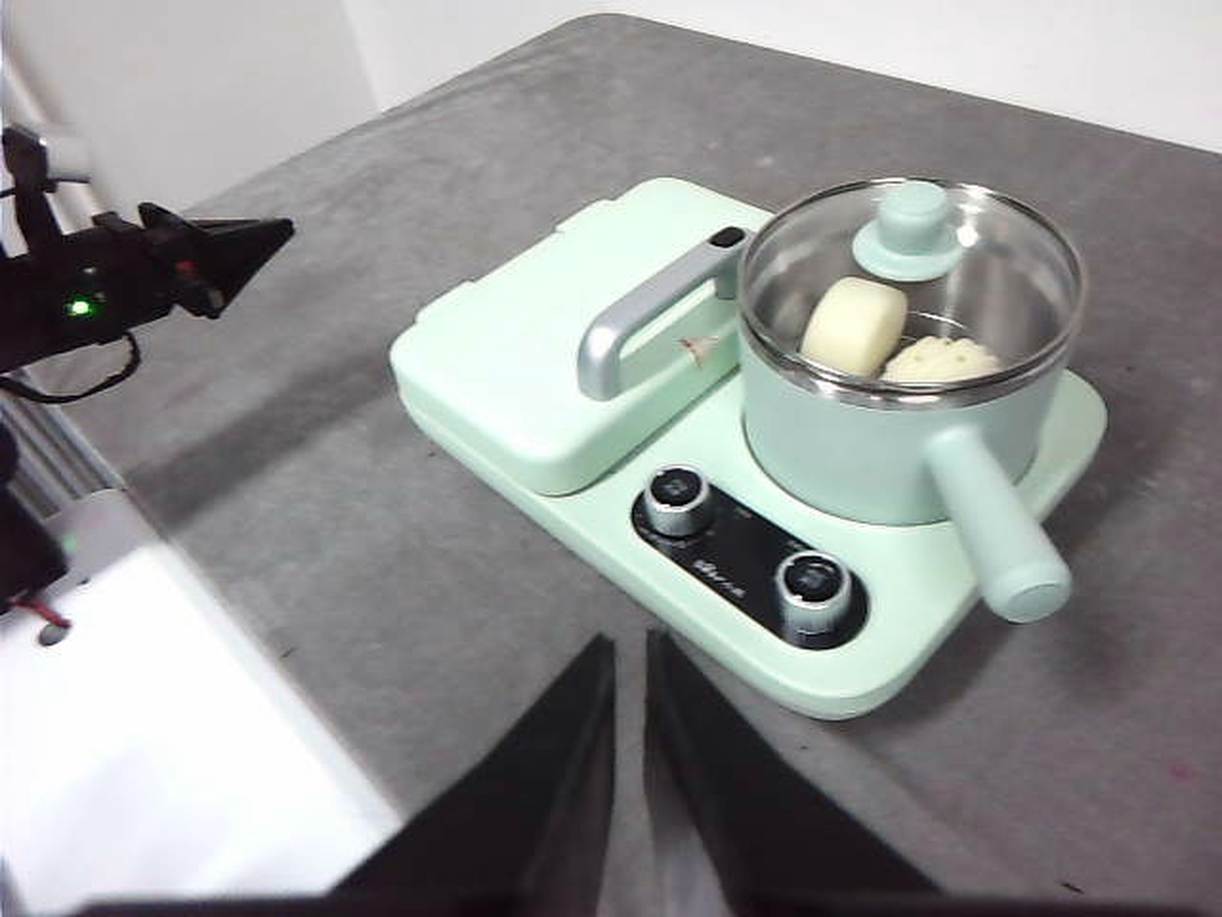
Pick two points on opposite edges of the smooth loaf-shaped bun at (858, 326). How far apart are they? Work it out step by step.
Real span ≈ 4.2 cm
Endpoints: (816, 309), (895, 341)
Span in pixels = √((895 - 816)² + (341 - 309)²) = 85 px
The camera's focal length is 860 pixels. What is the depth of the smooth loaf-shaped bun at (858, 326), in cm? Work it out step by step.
Distance from the camera = focal length × real span / span in pixels = 860 × 4.2 / 85 = 42.5 cm
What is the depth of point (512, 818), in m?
0.076
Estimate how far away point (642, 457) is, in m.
0.475
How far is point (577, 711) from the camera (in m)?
0.096
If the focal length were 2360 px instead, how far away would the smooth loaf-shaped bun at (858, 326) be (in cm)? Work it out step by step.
Distance from the camera = focal length × real span / span in pixels = 2360 × 4.2 / 85 = 116.6 cm
